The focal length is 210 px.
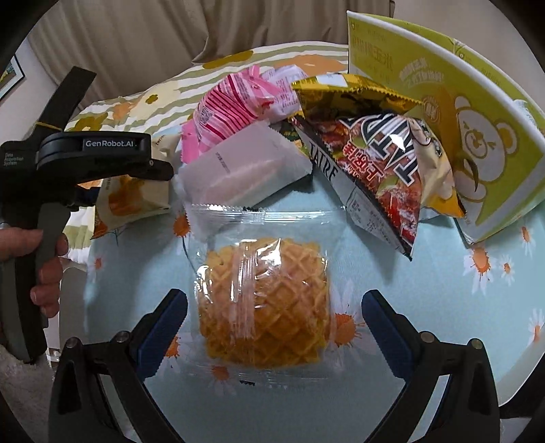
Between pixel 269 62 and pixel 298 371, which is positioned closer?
pixel 298 371

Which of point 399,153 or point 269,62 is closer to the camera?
point 399,153

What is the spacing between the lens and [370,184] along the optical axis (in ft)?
0.359

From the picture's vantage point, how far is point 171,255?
0.170 meters

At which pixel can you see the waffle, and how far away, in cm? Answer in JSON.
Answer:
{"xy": [264, 303], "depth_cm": 11.0}

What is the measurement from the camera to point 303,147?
0.181 m

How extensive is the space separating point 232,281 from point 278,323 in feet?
0.117

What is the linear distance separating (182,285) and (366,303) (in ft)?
0.449

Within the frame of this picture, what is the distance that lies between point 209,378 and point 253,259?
100 mm

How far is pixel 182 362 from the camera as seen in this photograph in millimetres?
130

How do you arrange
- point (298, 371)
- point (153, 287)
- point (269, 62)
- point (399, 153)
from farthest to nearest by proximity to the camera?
point (269, 62)
point (153, 287)
point (298, 371)
point (399, 153)

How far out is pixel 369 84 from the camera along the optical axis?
0.100 m

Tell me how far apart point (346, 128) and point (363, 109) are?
2.0 centimetres

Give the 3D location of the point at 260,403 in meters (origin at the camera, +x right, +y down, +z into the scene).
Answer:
(-0.010, 0.121, 0.112)

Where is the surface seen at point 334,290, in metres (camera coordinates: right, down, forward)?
(0.043, 0.041, 0.140)

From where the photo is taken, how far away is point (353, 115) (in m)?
0.112

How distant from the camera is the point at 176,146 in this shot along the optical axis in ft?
0.656

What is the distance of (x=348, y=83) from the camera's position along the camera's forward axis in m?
0.100
